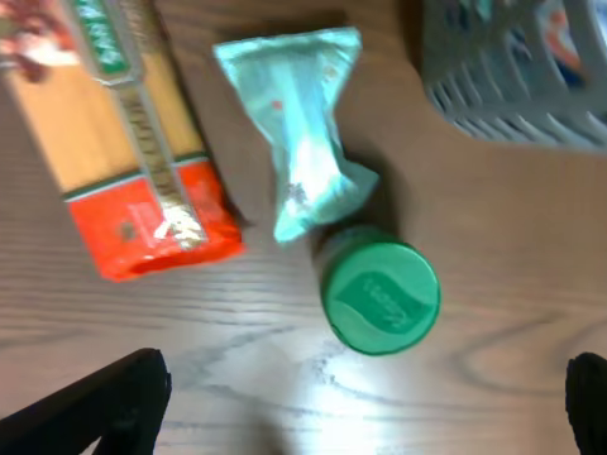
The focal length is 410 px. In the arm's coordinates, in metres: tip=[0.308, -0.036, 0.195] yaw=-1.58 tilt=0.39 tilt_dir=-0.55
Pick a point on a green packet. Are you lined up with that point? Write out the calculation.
Green packet: pixel (288, 70)
Going straight down, the gripper lands at: (304, 240)
Error right in the image: about -0.011 m
Error up in the image: about 0.107 m
Image right, in the arm's axes = (cos(yaw), sin(yaw)) = (cos(-1.58), sin(-1.58)) = (-0.009, -1.000)
Image up, in the arm's axes = (-sin(yaw), cos(yaw)) = (1.000, -0.009)
Move = error right * image right + error up * image up = -0.011 * (-0.009, -1.000) + 0.107 * (1.000, -0.009) = (0.107, 0.010) m
Target = tip + move = (0.308, -0.036) + (0.107, 0.010) = (0.415, -0.026) m
Length of the move = sqrt(0.107^2 + 0.010^2) = 0.107 m
Lined up (within 0.02 m)? 0.107 >= 0.02, so no
